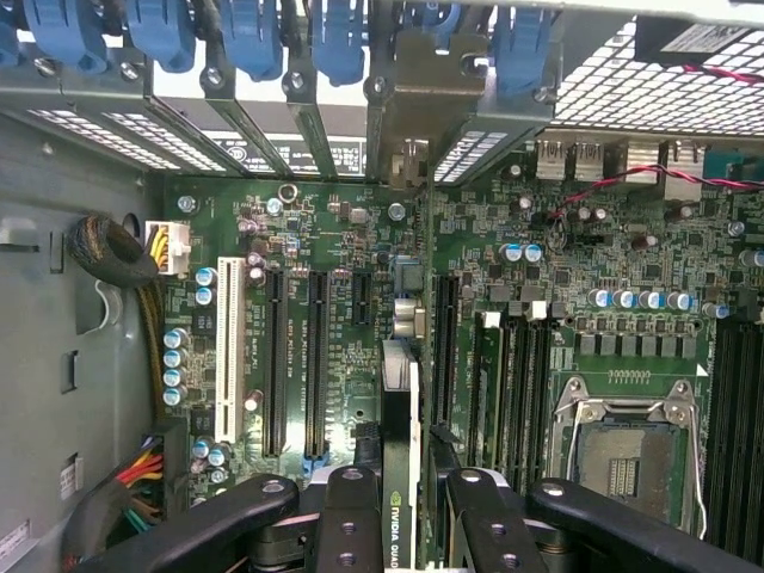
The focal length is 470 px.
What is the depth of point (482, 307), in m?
0.231
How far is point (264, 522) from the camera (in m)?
0.088
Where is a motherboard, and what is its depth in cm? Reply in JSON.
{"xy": [558, 319], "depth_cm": 21.3}
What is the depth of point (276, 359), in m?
0.227
